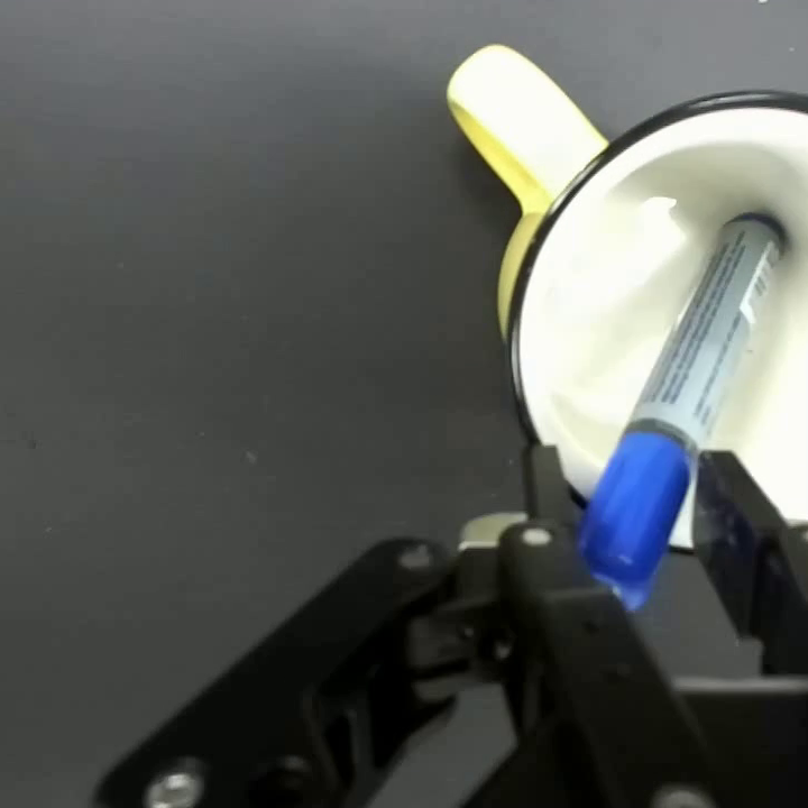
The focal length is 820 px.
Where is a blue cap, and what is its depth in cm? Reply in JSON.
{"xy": [634, 506], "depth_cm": 16.0}
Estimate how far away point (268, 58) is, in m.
0.230
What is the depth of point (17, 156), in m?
0.232
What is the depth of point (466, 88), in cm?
17.6
